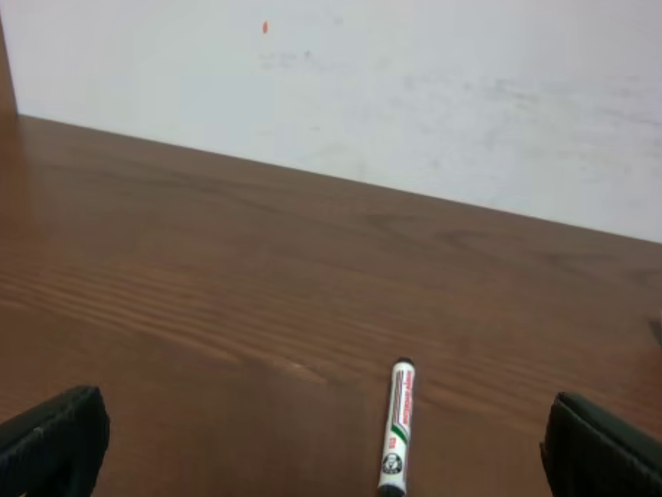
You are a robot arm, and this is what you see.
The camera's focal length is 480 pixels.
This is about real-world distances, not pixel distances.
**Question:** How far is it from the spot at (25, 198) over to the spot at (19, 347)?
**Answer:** About 25.0 cm.

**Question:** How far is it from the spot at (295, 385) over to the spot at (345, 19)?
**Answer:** About 42.4 cm.

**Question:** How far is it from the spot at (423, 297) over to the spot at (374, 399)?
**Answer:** About 13.6 cm.

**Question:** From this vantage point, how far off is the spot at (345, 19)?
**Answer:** About 54.7 cm.

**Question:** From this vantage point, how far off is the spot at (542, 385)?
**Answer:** About 35.3 cm.

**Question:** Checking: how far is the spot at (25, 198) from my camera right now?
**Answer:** About 50.6 cm.

